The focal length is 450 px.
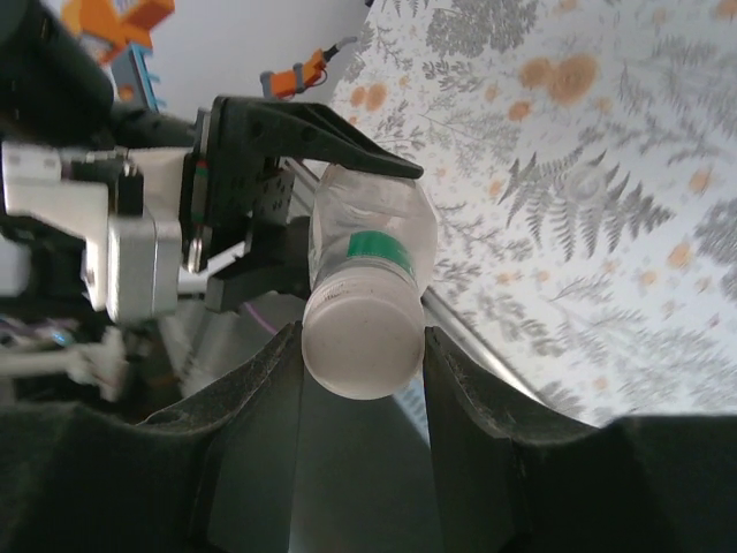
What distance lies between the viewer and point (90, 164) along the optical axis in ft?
0.51

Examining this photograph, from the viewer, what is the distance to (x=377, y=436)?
1.853 ft

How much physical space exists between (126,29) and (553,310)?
2.022 ft

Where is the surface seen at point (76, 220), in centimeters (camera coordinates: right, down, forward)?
(-10.2, -1.9, 15.5)

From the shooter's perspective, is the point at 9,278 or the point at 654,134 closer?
the point at 654,134

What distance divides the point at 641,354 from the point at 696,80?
0.720 ft

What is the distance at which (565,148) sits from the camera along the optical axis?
423 mm

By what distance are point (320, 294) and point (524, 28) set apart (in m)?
0.46

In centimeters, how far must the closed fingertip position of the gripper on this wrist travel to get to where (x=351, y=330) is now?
1.7

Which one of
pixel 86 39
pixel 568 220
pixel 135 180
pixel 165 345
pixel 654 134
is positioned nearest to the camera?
pixel 135 180

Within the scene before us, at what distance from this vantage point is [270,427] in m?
0.08

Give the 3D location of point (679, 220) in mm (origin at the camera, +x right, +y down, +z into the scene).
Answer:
(241, -42, 349)

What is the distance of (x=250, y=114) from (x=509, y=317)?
335 millimetres

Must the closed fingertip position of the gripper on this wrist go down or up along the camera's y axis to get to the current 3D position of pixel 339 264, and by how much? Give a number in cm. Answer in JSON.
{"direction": "up", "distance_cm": 2.3}

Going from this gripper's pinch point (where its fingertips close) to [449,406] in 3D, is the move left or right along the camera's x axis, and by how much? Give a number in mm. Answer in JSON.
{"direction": "right", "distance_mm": 17}

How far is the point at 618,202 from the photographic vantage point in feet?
1.26

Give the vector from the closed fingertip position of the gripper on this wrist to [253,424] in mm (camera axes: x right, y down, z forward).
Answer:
(-17, 5, -76)

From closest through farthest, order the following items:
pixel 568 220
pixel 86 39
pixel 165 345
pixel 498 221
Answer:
pixel 568 220, pixel 498 221, pixel 86 39, pixel 165 345

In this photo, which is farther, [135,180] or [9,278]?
[9,278]

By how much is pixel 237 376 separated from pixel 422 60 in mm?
569

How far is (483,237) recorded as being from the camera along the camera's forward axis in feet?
1.58

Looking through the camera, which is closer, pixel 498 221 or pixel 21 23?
pixel 21 23

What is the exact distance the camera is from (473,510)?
0.07m

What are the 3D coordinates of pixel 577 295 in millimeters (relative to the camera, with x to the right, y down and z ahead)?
(184, 19, 402)

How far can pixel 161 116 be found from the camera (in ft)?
0.81

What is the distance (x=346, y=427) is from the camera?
0.61 metres

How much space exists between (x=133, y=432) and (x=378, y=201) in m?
0.17
